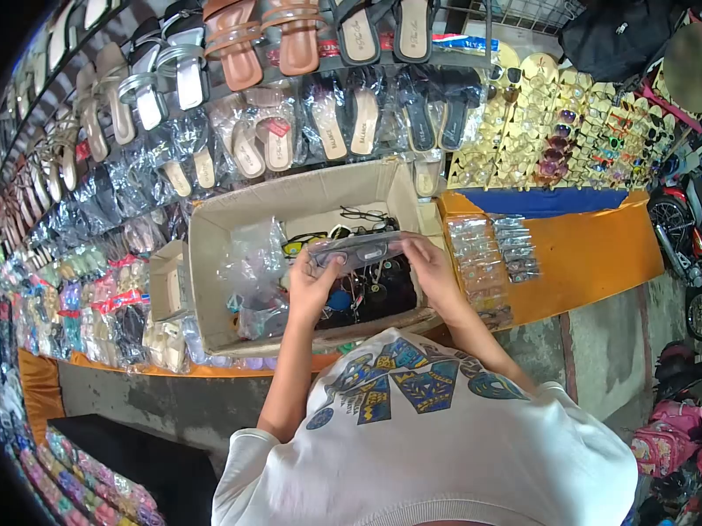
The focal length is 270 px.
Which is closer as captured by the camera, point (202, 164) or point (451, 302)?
point (451, 302)

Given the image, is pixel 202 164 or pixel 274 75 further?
pixel 202 164

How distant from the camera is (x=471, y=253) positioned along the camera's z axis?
850mm

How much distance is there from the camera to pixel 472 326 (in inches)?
15.26

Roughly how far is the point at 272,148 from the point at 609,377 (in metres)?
2.301

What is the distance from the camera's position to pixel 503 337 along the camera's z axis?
1396 millimetres

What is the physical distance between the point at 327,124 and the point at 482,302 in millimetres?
682

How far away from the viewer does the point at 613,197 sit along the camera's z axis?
82.6 cm

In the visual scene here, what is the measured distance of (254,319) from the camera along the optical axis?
2.026ft

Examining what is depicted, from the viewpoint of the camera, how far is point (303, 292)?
436 millimetres

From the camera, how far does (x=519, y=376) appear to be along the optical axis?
364 millimetres

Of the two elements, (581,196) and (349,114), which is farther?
(581,196)

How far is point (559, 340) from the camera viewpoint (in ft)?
4.447

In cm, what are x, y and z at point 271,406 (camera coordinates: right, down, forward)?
(-14.1, 24.1, 40.0)

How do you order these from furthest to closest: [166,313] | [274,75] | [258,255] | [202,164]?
1. [166,313]
2. [258,255]
3. [202,164]
4. [274,75]

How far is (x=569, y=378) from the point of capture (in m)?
1.229

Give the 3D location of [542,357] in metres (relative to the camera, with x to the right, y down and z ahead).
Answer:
(1.224, 0.611, 1.344)

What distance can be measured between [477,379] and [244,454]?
314 millimetres

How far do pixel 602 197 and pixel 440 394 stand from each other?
4.418 ft

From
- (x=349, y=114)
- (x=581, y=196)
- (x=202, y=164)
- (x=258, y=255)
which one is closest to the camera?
(x=349, y=114)

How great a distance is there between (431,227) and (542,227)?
1.556ft

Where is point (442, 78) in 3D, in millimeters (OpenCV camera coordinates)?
(174, -380, 432)

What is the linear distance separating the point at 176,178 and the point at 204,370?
64.6 cm
